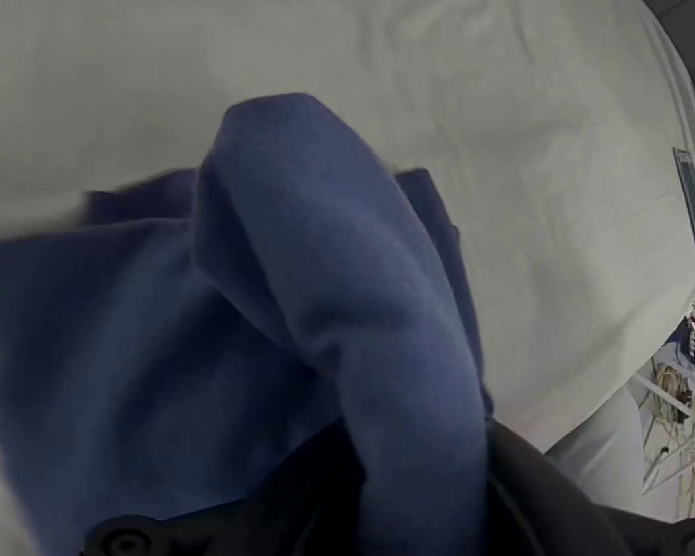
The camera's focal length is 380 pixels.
What depth does the camera see the spot at (125, 186) at (metres)?
0.150 metres
which of the spot at (581, 417) and the spot at (689, 395) does the camera see from farther away
the spot at (689, 395)
Distance between the spot at (657, 473) and the spot at (125, 186) please
Report lengths in metres.
1.914 metres
Give me the range from the camera to the spot at (657, 473). Report lengths in metres.
1.102 metres
How far off is the spot at (562, 267) from whoever took this picture (metres)?
0.246 metres
Tell me the distance between the camera and the spot at (481, 70). Report lengths in metres.
0.248 metres
What is the depth value of the spot at (442, 55) (metres)?
0.234 metres
